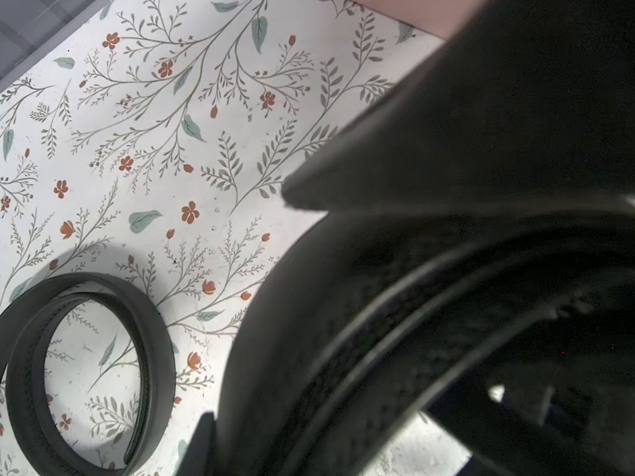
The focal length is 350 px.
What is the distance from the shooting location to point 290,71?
0.28 m

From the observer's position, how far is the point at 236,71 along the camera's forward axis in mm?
289

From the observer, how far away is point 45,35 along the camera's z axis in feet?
1.06

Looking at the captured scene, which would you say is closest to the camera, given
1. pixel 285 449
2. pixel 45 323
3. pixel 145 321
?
pixel 285 449

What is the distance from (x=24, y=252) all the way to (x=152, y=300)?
14.9cm

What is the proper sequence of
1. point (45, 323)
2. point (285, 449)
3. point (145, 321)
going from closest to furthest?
point (285, 449) < point (145, 321) < point (45, 323)

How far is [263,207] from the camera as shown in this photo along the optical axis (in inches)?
10.60

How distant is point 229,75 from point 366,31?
0.11 meters

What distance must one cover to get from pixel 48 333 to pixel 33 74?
10.11 inches

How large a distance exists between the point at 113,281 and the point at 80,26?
0.876 feet

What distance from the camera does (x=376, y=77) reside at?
27.5 cm

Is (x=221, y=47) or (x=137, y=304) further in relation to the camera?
(x=221, y=47)

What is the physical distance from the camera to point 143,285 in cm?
27.1

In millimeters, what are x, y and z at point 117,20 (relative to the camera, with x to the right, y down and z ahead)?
(-199, -205, 314)

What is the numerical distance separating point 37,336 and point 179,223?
0.499 feet

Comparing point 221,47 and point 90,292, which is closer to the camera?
point 90,292

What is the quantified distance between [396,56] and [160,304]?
257mm

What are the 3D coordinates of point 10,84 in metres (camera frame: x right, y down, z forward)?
(-0.333, -0.157, 0.321)

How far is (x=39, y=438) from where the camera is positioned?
243 mm

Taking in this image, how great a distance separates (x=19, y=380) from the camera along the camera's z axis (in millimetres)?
247

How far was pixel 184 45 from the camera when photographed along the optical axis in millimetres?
300

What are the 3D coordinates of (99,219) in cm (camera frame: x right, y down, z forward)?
(-19.7, -1.6, 28.4)
